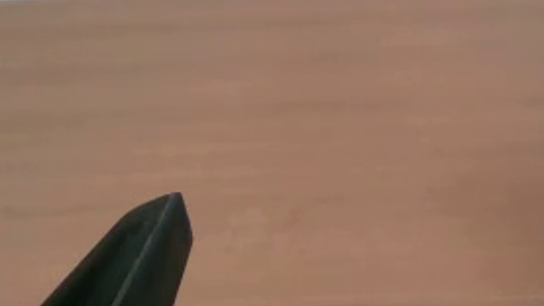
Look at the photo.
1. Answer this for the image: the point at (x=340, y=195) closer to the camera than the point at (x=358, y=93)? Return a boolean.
true
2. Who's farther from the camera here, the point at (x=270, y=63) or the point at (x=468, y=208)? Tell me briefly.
the point at (x=270, y=63)
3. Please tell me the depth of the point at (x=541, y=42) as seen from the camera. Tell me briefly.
That's 71.3 cm.
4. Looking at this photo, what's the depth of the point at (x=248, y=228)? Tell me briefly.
Somewhere near 47.2 cm.
